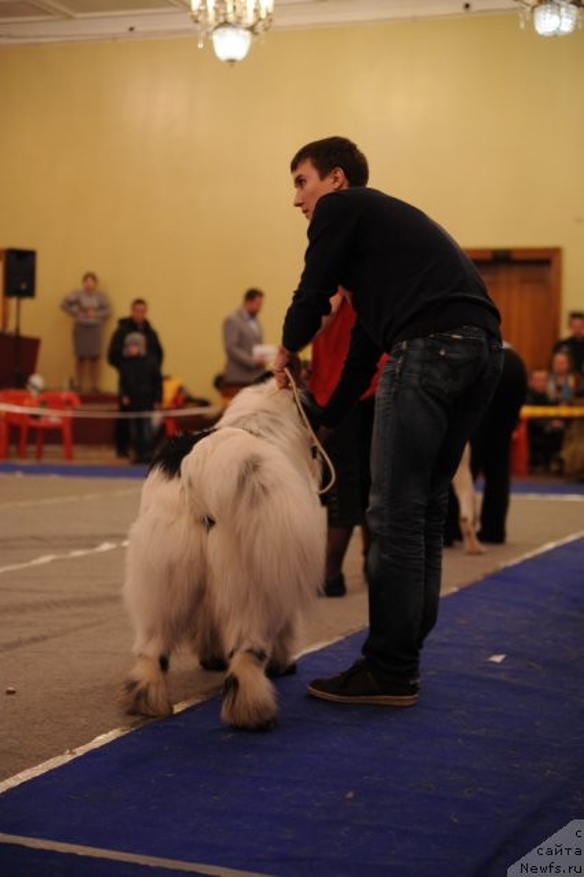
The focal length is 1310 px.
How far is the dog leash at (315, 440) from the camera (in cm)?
394.6
